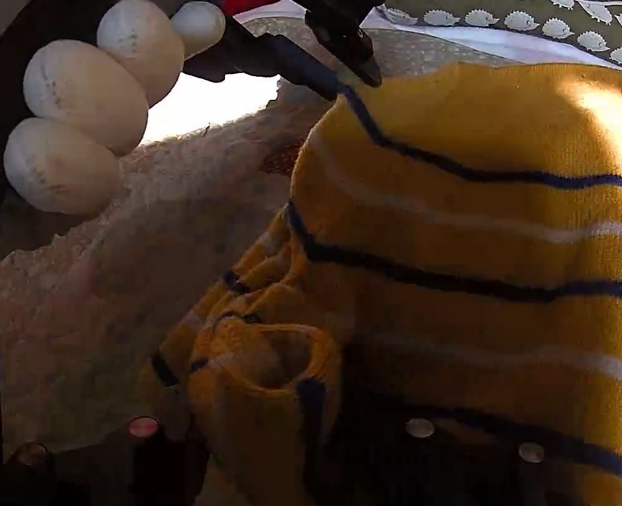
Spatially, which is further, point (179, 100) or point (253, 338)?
point (179, 100)

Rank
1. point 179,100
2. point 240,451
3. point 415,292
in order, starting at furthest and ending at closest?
point 179,100 > point 415,292 > point 240,451

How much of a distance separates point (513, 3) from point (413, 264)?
1.370 ft

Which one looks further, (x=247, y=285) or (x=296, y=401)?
(x=247, y=285)

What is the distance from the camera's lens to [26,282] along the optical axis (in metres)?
0.20

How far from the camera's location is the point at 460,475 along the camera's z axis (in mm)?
66

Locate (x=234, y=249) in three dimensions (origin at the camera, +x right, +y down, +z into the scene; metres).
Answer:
(-0.041, -0.002, 0.201)

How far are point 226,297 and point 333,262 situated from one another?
0.121 ft

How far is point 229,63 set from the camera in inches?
6.83

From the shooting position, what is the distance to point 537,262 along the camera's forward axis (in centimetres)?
9.8

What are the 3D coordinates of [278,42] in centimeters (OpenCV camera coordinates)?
(-1.4, -10.4, 16.9)

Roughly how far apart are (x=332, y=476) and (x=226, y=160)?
0.700 ft

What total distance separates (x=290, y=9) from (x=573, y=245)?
46.9 cm

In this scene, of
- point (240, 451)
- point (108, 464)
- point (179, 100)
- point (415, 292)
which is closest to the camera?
point (108, 464)

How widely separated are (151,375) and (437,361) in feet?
0.31

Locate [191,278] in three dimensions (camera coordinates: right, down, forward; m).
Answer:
(-0.062, 0.013, 0.192)

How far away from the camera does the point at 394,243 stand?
4.66 inches

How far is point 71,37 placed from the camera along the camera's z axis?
6.2cm

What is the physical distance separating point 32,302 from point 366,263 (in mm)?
206

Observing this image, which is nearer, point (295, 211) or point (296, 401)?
point (296, 401)

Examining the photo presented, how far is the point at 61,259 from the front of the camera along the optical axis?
0.21 m

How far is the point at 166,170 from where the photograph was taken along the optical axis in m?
0.25

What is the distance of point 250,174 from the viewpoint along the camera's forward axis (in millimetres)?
239
